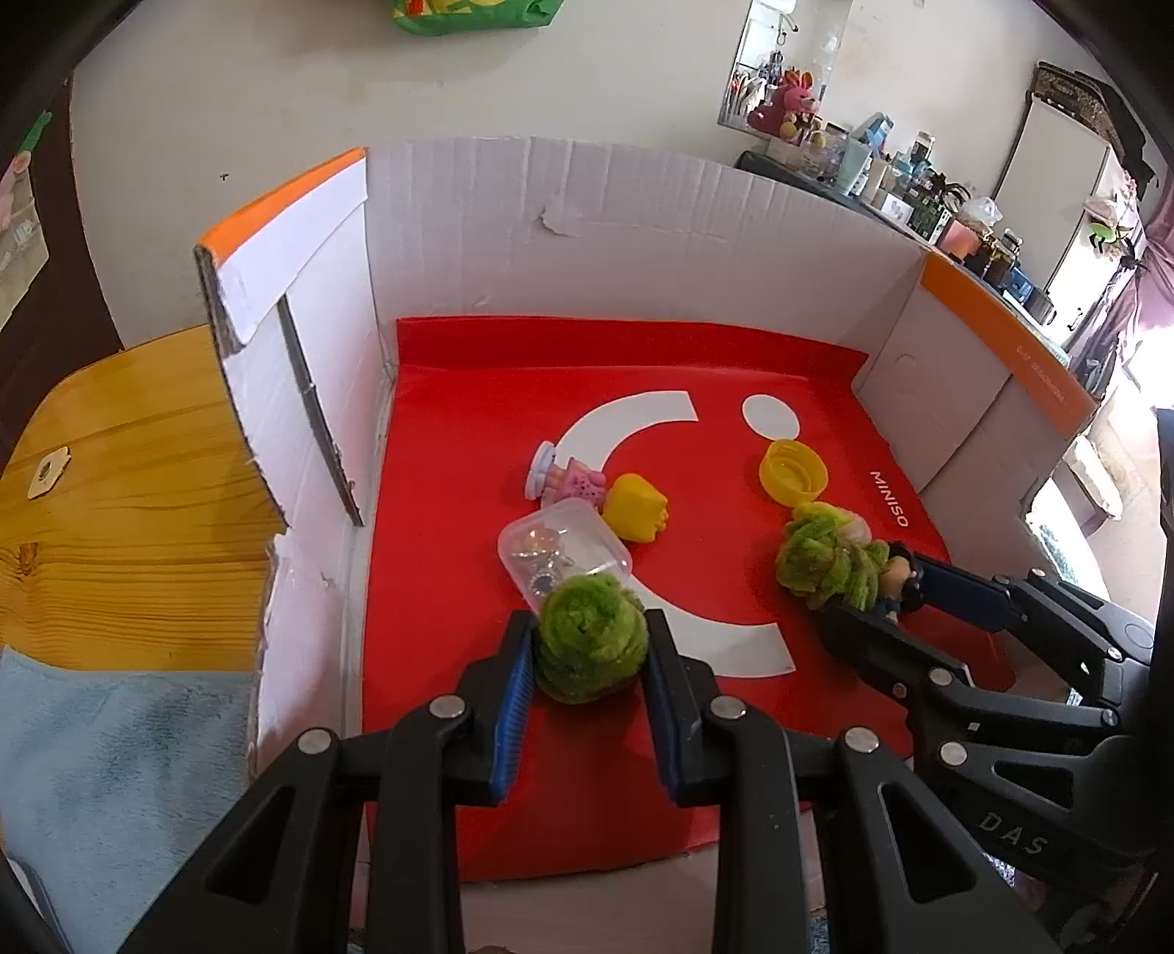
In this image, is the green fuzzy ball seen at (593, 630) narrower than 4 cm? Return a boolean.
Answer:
True
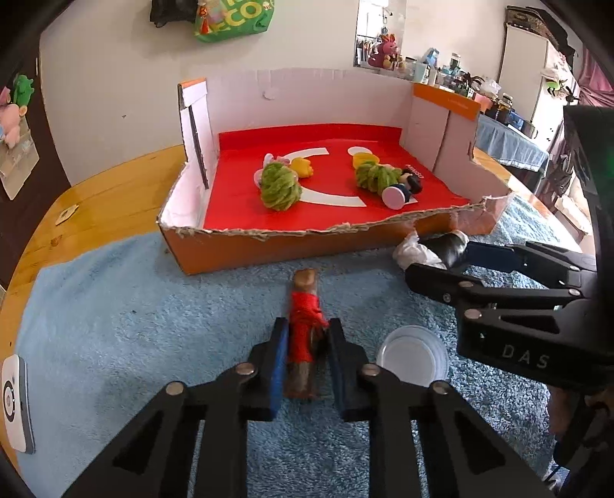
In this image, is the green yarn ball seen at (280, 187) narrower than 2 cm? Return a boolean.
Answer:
False
